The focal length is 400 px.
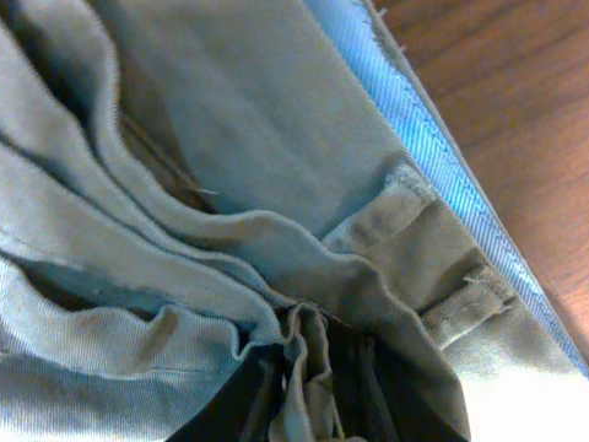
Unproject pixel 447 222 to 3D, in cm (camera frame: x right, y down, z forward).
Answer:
(3.4, 0.0, 8.6)

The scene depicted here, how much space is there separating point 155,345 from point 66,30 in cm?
6.9

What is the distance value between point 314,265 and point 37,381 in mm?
77

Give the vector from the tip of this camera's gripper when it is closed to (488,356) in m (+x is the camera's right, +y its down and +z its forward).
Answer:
(0.043, -0.001, 0.001)

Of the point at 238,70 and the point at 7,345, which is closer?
the point at 238,70

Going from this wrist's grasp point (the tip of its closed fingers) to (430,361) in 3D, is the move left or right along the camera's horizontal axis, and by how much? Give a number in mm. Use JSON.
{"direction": "right", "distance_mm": 26}

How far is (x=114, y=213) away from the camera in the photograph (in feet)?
0.291

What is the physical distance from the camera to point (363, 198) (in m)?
0.086

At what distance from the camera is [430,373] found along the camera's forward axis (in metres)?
0.092

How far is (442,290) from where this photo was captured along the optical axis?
0.299ft

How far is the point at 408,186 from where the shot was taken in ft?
0.271

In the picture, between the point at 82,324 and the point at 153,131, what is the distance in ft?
0.153

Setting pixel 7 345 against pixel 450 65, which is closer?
pixel 450 65

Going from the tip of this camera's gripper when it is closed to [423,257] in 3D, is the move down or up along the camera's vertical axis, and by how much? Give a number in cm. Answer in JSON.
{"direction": "up", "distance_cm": 2.6}

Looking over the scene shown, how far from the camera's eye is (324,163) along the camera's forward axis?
0.279 feet

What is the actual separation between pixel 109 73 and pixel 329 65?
4.3 cm

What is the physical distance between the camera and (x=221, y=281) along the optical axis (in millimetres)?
89

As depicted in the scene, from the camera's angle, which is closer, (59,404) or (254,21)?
(254,21)

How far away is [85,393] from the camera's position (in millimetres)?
103

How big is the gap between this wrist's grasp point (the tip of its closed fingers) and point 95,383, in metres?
0.056

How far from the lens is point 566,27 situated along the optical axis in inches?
2.95

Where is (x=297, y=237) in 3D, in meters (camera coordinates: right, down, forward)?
(0.001, 0.004, 0.086)

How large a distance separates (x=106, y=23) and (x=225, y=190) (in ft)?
0.130

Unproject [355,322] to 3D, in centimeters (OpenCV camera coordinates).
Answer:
(1.4, 2.3, 9.2)

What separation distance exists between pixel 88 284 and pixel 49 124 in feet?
0.118
